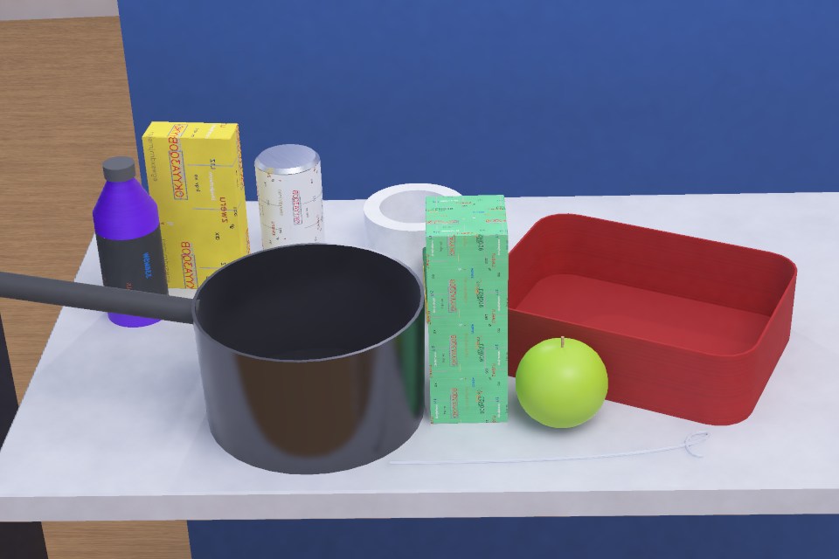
What's the distance to pixel <353, 277> from the camera position? Give it in cm. Roughly is fine. Use a full sentence.
Answer:
The depth of pixel <353, 277> is 138 cm.
Tell me the distance between the bottle at <128, 237> and the box at <468, 308>. Give it in cm. Roughly is fine. Use a full sentence.
Answer:
The box at <468, 308> lies at a distance from the bottle at <128, 237> of about 36 cm.
Would the pot at <291, 324> be more than 60 cm from the camera in this shot? (Y/N)
Answer:
Y
Let me know the depth of the bottle at <128, 237>. Give it in cm. Roughly is fine. Use a full sentence.
Answer:
The z-distance from the camera to the bottle at <128, 237> is 142 cm.
Based on this photo, what's the distance between the bin at <656, 307> and the pot at <291, 324>? Give it in cm. Roughly is fine. Use a full sentence.
Answer:
Measured in 3D, the distance from the bin at <656, 307> to the pot at <291, 324> is 36 cm.
Estimate depth: pixel <738, 246>. Give it in cm. Roughly is fine. Use a full sentence.
Answer:
Pixel <738, 246> sits 143 cm from the camera.
